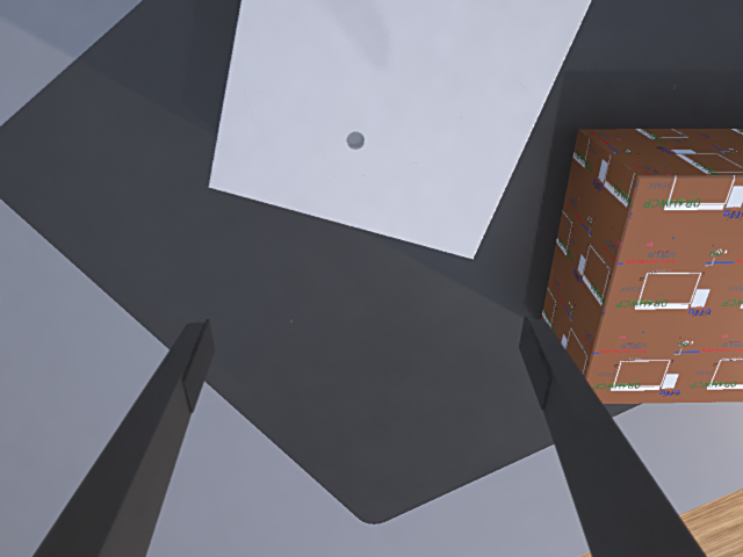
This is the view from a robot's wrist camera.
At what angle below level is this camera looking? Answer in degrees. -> 60
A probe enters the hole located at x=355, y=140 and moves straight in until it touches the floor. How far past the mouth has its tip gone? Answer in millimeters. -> 4
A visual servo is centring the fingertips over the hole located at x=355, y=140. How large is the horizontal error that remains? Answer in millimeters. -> 18
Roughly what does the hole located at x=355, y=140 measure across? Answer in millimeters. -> 8
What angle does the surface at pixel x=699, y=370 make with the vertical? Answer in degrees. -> 90
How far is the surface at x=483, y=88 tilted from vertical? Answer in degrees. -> 90
